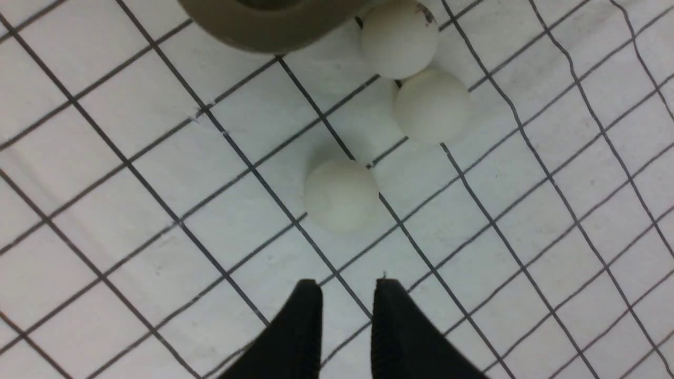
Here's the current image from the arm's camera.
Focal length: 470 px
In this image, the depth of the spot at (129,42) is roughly 0.225 m.
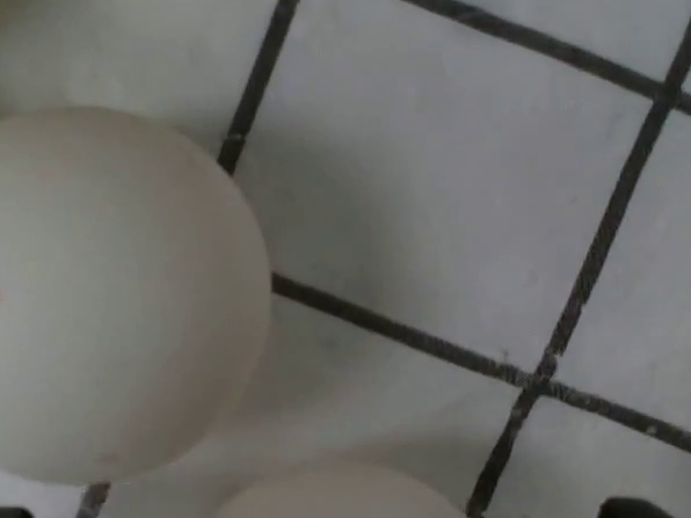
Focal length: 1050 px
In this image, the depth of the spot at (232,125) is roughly 0.131 m.
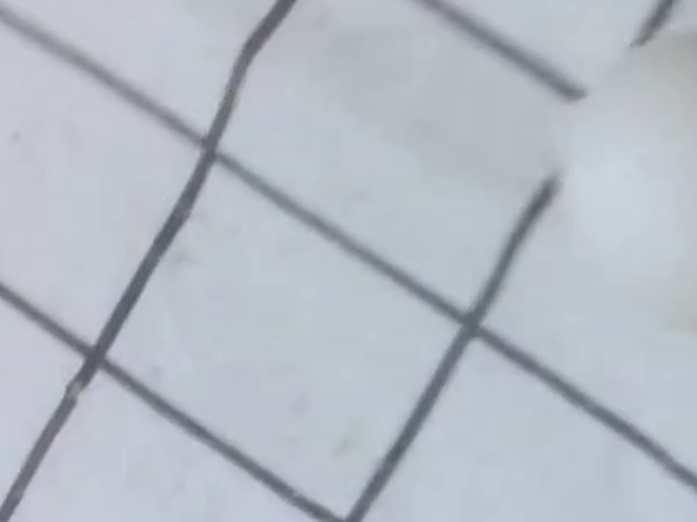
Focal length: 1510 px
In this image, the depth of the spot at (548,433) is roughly 0.222 m.
